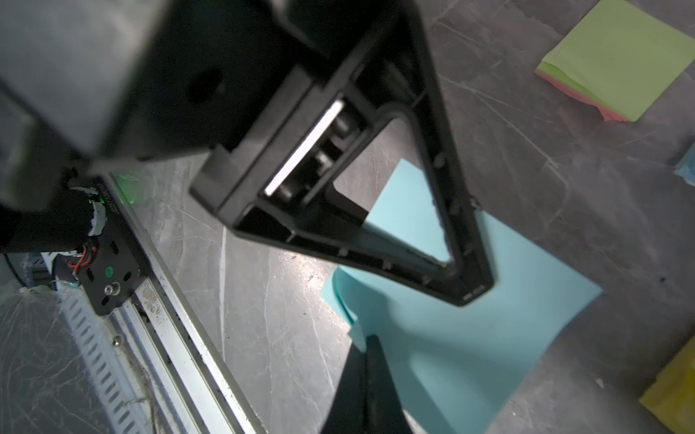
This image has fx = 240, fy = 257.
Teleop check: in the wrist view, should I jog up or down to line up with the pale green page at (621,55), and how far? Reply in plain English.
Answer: The vertical component of the pale green page at (621,55)'s offset from the gripper axis, in the wrist image, is 10.5 centimeters up.
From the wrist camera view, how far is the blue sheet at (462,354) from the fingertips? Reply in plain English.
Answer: Distance from the fingertips to the blue sheet at (462,354): 3.8 centimeters.
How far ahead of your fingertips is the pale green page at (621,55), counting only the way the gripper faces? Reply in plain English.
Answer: The forward distance from the fingertips along the gripper's pointing direction to the pale green page at (621,55) is 15.1 centimeters.
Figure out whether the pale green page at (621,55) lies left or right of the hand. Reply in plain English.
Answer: In the photo, the pale green page at (621,55) is found to the right of the gripper.
